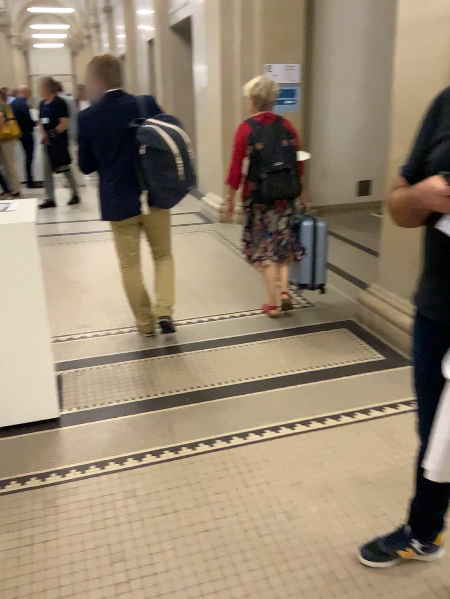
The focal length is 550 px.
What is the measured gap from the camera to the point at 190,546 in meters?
1.95

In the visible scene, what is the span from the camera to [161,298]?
3545 mm

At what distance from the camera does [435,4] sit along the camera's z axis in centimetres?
281

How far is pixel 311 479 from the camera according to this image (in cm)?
228

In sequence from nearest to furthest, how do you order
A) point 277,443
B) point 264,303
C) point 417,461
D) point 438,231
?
point 438,231 → point 417,461 → point 277,443 → point 264,303

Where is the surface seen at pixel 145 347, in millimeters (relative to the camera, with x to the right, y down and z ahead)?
(-494, 302, 3461)

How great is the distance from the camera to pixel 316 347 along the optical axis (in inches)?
135

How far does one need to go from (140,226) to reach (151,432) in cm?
135

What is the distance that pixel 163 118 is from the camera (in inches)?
121

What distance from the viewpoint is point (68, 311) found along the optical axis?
159 inches

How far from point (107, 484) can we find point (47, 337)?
0.74 metres

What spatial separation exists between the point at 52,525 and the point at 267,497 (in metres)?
0.82

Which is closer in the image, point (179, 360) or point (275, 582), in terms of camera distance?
point (275, 582)

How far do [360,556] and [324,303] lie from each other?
7.83ft

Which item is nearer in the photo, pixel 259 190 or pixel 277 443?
pixel 277 443

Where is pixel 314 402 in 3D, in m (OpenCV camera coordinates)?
(0.46, 0.53, 2.84)

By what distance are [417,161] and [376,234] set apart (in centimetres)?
307

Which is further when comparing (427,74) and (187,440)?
(427,74)

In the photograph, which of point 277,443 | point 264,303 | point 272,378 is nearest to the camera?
point 277,443

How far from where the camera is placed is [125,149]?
312 cm

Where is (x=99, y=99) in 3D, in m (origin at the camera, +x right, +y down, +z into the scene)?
(-0.72, -1.15, 3.15)

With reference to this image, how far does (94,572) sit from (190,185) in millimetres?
2075

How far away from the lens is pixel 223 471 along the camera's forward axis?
7.66ft
